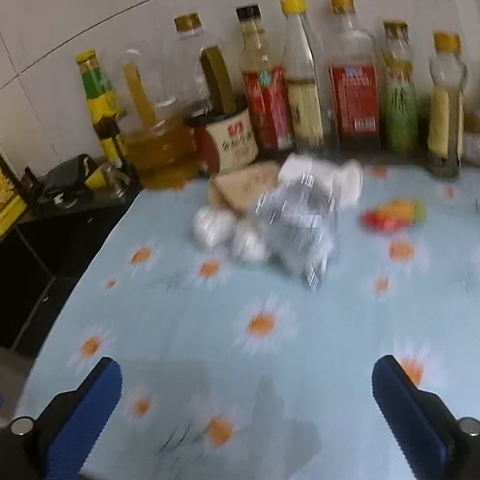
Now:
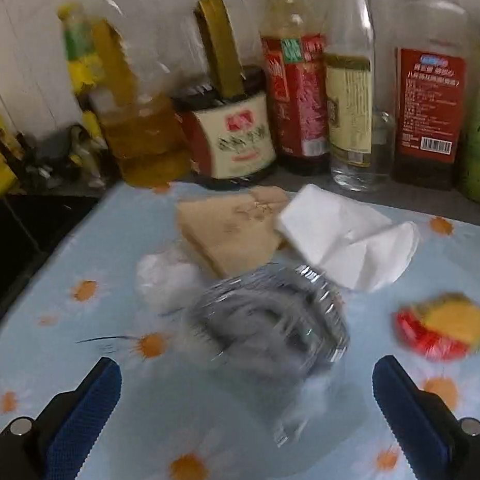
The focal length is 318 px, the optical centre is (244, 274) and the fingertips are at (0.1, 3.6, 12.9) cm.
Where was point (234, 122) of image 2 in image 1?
[232, 130]
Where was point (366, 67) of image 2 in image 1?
[312, 82]
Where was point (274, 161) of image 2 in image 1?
[257, 156]
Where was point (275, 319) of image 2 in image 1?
[299, 194]
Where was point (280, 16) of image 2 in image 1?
[253, 57]
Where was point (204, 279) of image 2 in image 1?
[236, 221]
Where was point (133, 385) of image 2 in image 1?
[203, 294]
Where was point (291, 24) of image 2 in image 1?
[261, 61]
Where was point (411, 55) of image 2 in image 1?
[338, 71]
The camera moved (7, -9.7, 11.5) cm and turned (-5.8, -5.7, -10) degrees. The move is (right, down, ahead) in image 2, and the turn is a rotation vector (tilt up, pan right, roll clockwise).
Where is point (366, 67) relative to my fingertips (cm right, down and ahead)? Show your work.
Same point in image 1: (312, 82)
Lens distortion: too large to triangulate
Depth ≈ 18.8 cm
Right of the camera ≈ 9.1 cm
Down from the camera ≈ -15.5 cm
From the fingertips = (right, down, depth) − fingertips = (9.1, -15.5, 18.8) − (0.1, 3.6, 12.9) = (9.0, -19.1, 5.9) cm
Is that point where the fingertips would close? no
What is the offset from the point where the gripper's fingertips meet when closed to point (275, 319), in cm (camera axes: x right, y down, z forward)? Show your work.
Same point in image 1: (299, 194)
Lens distortion: small
With the camera's turn undone = (299, 194) rotated by (5.8, 5.7, 10) degrees = (351, 171)
Parallax in y = 171 − 319 = -148 px
Pixels from centre = 171 − 274 = -103 px
Depth = (focal length × move down − pixels from centre × move ahead) ÷ parallax = (318 × (-9.7) − (-103) × 11.5) ÷ (-148) = (-3084.6 − (-1184.5)) ÷ (-148) = -1900.1 ÷ (-148) = 12.8 cm
Right of the camera = (x − centre x) × depth ÷ focal length = (275 − 244) × 12.8 ÷ 318 = 1.2 cm
Down from the camera = (y − centre y) × depth ÷ focal length = (319 − 274) × 12.8 ÷ 318 = 1.8 cm
From the fingertips = (right, down, depth) − fingertips = (1.2, 1.8, 12.8) − (0.1, 3.6, 12.9) = (1.1, -1.8, -0.1) cm
Is that point where the fingertips would close? no
